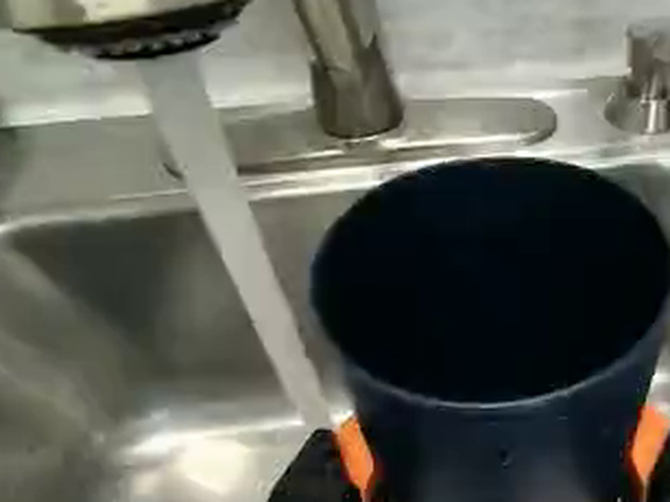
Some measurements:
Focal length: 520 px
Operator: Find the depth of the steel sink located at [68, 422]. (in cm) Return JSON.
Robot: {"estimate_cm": 43.8}
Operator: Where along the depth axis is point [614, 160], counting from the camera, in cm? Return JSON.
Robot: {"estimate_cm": 31.2}
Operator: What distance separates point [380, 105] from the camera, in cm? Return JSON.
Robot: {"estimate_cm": 33.9}
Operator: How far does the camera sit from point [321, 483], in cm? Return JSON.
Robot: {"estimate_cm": 13.1}
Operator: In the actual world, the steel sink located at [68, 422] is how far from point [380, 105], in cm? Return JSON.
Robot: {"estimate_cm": 31.9}
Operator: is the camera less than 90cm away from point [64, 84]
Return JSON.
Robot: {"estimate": true}
